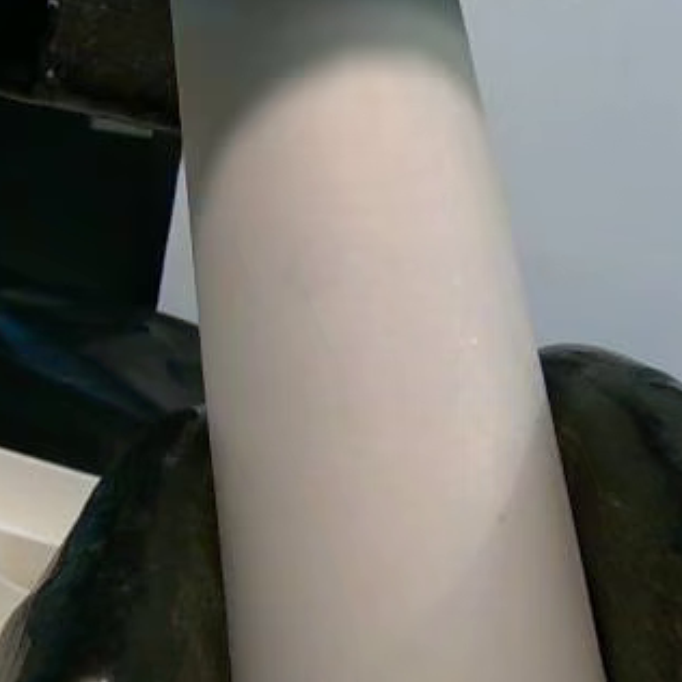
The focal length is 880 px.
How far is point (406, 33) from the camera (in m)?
0.080
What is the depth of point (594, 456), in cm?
7.2
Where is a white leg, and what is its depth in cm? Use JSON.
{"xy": [417, 665], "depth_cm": 6.6}
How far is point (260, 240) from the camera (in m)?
0.078
